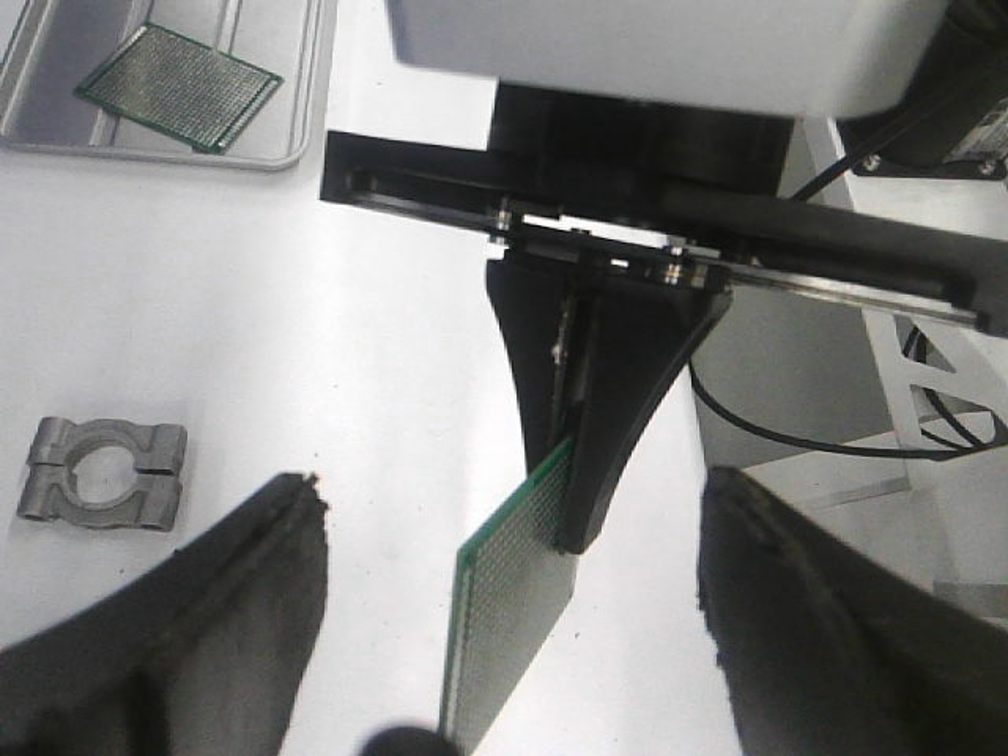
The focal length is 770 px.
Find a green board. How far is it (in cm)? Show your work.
Position in the image: (166, 82)
Endpoints: (111, 57), (251, 118)
Size in pixels = √((251 - 111)² + (118 - 57)²) = 153 px
True size ≈ 8.0 cm
Distance = focal length · true size / size in pixels = 770 · 8.0 / 153 = 40.3 cm
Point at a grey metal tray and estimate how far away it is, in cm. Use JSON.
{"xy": [60, 40], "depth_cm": 39.9}
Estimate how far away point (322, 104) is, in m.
0.41
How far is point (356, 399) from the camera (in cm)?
32.9
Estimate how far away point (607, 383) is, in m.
0.17
